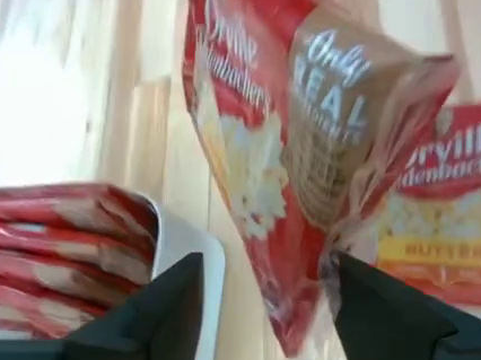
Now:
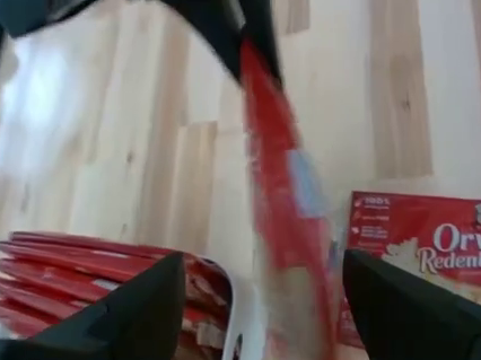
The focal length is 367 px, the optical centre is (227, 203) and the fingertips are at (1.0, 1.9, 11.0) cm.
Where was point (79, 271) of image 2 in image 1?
[0, 218]
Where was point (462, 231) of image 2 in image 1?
[421, 144]
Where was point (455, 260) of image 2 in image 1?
[414, 176]
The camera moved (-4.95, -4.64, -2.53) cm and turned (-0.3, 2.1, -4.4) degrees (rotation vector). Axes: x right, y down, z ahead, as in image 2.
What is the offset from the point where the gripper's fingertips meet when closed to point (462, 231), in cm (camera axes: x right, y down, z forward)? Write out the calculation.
In image 1: (421, 144)
Lens distortion: small
Without the rotation = (421, 144) rotated by (0.3, -2.1, 4.4) degrees = (408, 157)
Disparity in y = 157 - 231 = -74 px
Pixels from centre = 157 - 203 = -46 px
Depth = (focal length * move down - pixels from centre * move ahead) / disparity = (367 * (-4.64) - (-46) * (-2.53)) / (-74) = (-1702.88 - 116.38) / (-74) = -1819.26 / (-74) = 24.6 cm
Right of the camera ~ 15.9 cm
Down from the camera ~ 2.0 cm
From the fingertips = (right, down, depth) - fingertips = (15.9, 2.0, 24.6) - (1.0, 1.9, 11.0) = (14.9, 0.1, 13.6) cm
Between the fingers? no
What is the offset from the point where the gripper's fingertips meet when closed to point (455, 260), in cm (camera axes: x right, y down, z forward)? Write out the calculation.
In image 1: (414, 176)
Lens distortion: small
Without the rotation = (414, 176) rotated by (0.3, -2.1, 4.4) degrees = (399, 188)
Disparity in y = 188 - 260 = -72 px
Pixels from centre = 188 - 203 = -15 px
Depth = (focal length * move down - pixels from centre * move ahead) / disparity = (367 * (-4.64) - (-15) * (-2.53)) / (-72) = (-1702.88 - 37.95) / (-72) = -1740.83 / (-72) = 24.2 cm
Right of the camera ~ 15.2 cm
Down from the camera ~ 3.8 cm
From the fingertips = (right, down, depth) - fingertips = (15.2, 3.8, 24.2) - (1.0, 1.9, 11.0) = (14.2, 1.9, 13.2) cm
Between the fingers? no
